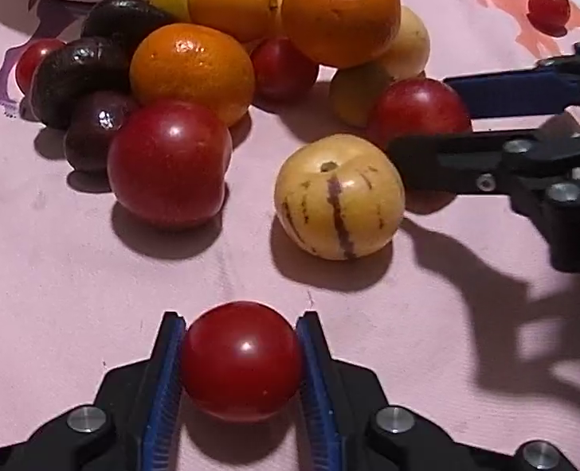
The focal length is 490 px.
| the small round red cherry tomato @ (242,362) distance to camera | 9.9 cm |
| distant one of the yellow purple-striped round melon-like fruit @ (339,197), the surface at (81,20) | the surface at (81,20) |
| viewer distance to the surface at (65,288) | 14.1 cm |
| nearer the camera, the surface at (554,12) or the surface at (373,55) | the surface at (373,55) |
| camera-to-surface at (329,247) distance | 14.1 cm |
| the surface at (97,341) range from camera | 13.1 cm |
| the surface at (393,23) observed depth | 16.8 cm |
